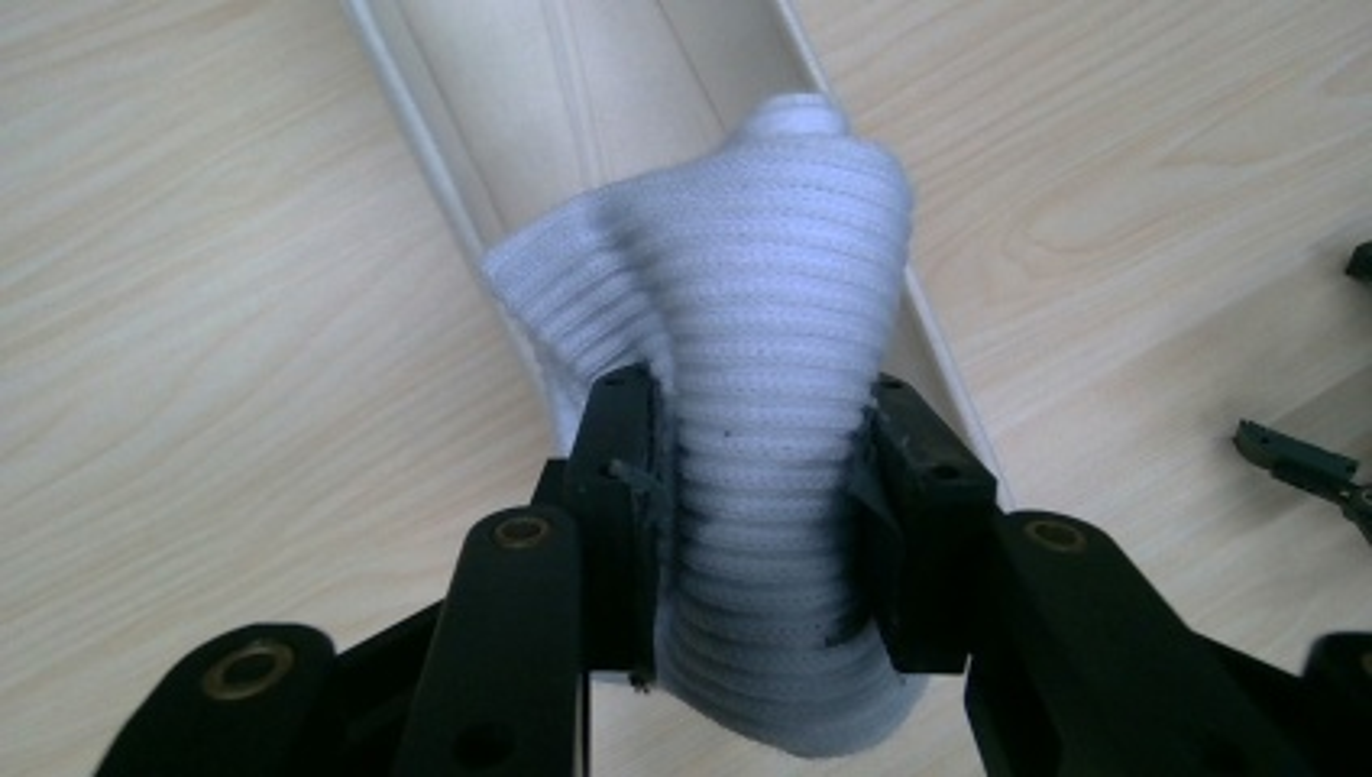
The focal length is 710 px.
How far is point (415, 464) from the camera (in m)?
0.279
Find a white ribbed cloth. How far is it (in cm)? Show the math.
Pixel: (713, 270)
Endpoints: (671, 168), (905, 712)
Size in the image = √((905 − 671)² + (712 − 168)²) = 592 px
Real size ≈ 8.4 cm
Distance = focal length × real size / size in the image = 710 × 8.4 / 592 = 10.1 cm
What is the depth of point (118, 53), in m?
0.269
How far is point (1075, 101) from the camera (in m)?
0.305
